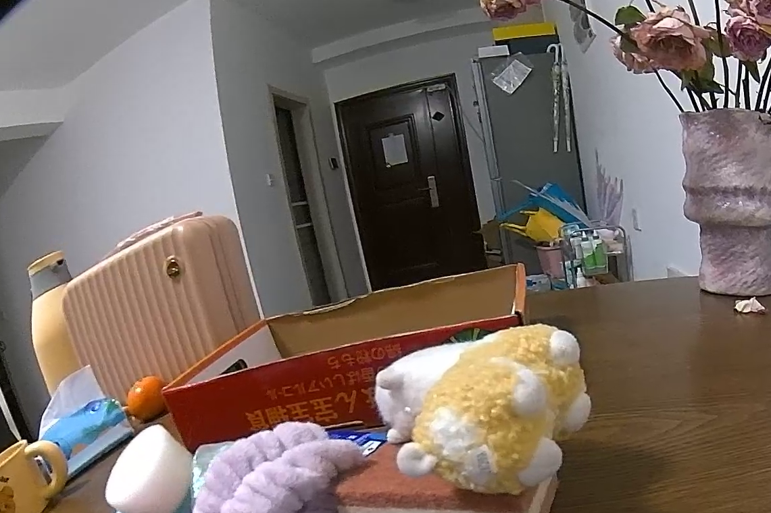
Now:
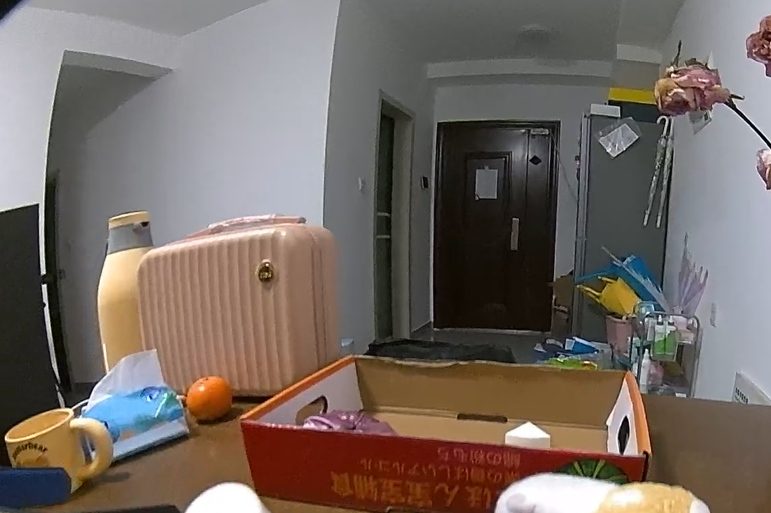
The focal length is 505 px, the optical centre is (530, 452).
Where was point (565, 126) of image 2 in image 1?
[460, 77]
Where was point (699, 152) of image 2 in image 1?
[592, 69]
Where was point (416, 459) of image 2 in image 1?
[312, 375]
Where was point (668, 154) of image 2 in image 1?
[564, 79]
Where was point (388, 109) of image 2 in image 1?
[281, 101]
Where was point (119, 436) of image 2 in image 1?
[71, 451]
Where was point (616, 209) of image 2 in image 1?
[524, 143]
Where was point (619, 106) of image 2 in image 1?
[506, 45]
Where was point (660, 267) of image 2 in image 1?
[580, 190]
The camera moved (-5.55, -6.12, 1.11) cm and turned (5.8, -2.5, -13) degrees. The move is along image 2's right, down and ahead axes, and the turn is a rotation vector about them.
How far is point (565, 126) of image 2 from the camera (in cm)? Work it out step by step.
Match in image 1: (460, 77)
Lens distortion: too large to triangulate
Depth ≈ 403.9 cm
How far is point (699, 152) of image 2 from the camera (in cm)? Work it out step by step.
Match in image 1: (592, 69)
Lens distortion: too large to triangulate
Depth ≈ 196.3 cm
